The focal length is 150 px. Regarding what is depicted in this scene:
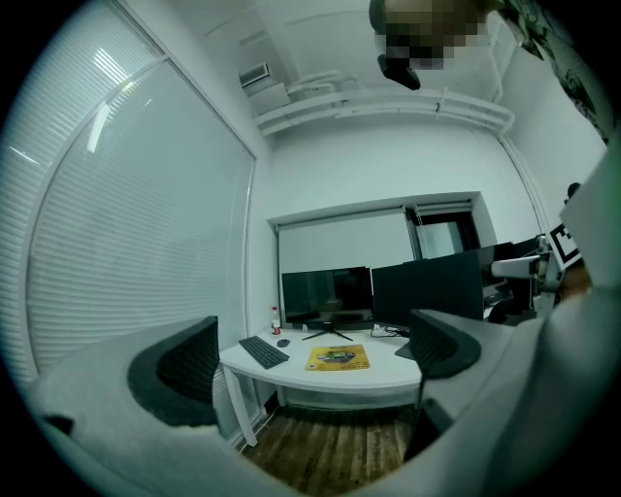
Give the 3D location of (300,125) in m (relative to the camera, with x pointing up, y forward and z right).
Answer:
(1.656, 1.671, -0.200)

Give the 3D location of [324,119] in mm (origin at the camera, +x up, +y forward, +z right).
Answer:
(1684, 1591, 128)

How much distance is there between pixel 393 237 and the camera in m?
1.212

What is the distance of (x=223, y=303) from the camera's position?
812 mm

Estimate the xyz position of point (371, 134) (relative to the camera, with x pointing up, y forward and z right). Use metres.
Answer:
(1.257, 1.351, 0.629)

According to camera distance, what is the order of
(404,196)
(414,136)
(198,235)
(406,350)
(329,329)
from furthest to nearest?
(414,136), (404,196), (329,329), (198,235), (406,350)

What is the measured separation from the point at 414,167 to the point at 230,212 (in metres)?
1.654

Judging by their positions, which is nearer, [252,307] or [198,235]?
[198,235]

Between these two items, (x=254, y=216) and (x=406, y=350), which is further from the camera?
(x=254, y=216)

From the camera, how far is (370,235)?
49.92 inches

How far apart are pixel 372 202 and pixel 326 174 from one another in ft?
1.725

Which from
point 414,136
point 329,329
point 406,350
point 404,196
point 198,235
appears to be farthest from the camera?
point 414,136

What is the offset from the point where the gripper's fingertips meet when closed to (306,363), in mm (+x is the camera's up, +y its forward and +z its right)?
(-499, 474, -49)

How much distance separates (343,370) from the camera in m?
0.504

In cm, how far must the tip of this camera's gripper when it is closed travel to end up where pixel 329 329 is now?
102.1

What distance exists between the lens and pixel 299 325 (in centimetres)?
108.0

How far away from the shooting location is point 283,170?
4.945ft

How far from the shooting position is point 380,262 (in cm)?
119.6

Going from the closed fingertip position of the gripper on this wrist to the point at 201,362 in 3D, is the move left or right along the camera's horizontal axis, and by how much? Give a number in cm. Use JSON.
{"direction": "left", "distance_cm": 8.1}

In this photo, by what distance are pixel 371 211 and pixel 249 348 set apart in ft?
4.670

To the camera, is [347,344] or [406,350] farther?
[347,344]

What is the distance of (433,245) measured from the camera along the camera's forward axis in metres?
1.349

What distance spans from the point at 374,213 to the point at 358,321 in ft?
3.118

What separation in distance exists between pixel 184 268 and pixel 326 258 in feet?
3.458

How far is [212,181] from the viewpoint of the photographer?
0.814 m

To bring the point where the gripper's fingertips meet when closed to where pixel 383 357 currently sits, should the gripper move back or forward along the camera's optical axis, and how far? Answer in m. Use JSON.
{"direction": "forward", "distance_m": 0.439}

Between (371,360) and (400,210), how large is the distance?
123.4 cm
